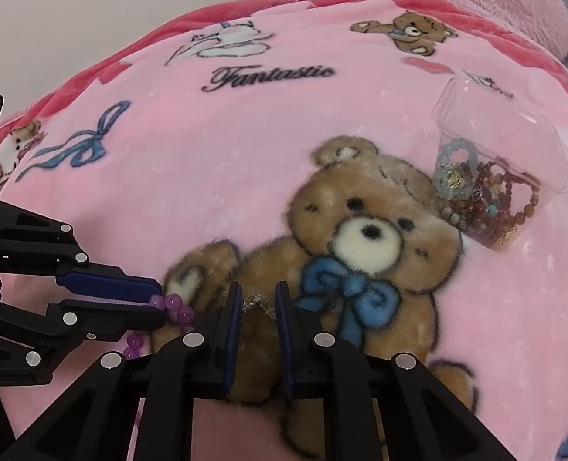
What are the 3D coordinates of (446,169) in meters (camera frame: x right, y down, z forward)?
(0.107, -0.039, 0.149)

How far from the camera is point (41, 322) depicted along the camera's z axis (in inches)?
2.92

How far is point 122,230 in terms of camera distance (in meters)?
0.177

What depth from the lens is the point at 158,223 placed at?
17.9cm

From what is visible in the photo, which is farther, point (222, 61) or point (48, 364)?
point (222, 61)

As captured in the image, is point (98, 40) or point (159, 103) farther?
point (98, 40)

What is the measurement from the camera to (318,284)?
14.2cm

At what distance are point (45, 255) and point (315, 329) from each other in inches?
5.50

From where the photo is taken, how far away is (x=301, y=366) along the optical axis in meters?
0.073

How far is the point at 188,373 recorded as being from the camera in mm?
66

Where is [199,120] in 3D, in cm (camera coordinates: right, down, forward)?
(-8.7, -11.6, 25.5)

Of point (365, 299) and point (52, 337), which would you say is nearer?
point (52, 337)

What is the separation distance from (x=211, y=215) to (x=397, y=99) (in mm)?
226

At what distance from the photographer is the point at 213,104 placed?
27.3 cm

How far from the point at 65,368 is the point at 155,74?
42.3 centimetres

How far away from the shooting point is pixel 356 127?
0.736ft

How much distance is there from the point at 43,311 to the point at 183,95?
28.8 cm
